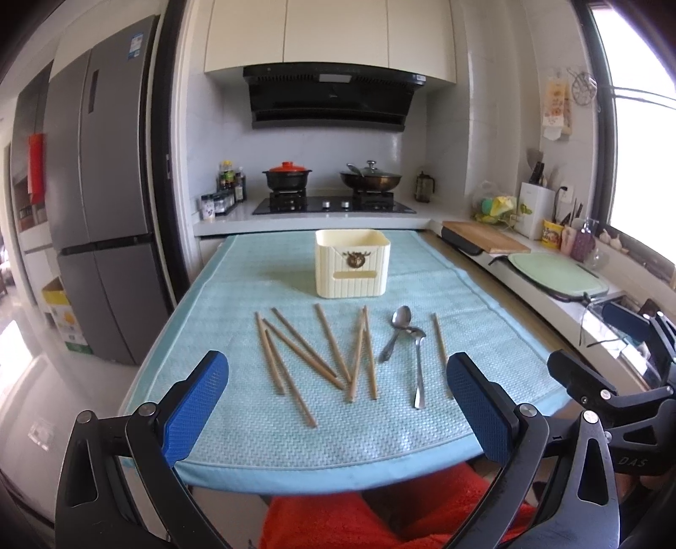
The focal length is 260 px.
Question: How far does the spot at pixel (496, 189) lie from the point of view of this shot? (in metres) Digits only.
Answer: 1.061

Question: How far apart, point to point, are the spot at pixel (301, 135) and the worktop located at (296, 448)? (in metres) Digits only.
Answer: 1.538

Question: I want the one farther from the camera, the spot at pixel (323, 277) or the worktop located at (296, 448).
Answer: spot at pixel (323, 277)

